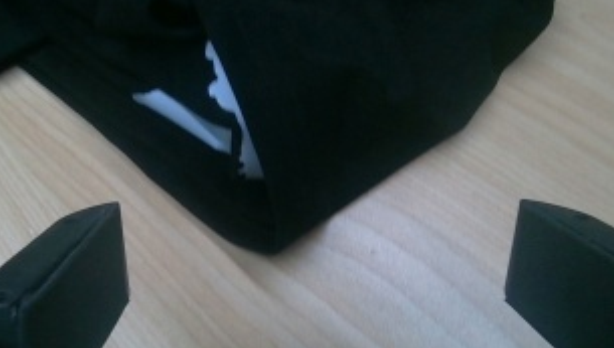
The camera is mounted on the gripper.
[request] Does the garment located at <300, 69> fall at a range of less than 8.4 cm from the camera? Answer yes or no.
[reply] no
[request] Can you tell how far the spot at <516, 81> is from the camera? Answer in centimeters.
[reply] about 20.5 cm
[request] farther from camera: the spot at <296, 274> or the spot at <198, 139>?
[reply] the spot at <198, 139>
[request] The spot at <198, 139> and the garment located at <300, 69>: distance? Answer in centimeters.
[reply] about 5.0 cm
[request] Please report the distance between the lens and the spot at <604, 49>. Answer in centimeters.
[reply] about 22.2 cm
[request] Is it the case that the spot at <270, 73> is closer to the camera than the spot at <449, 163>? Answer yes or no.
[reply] yes
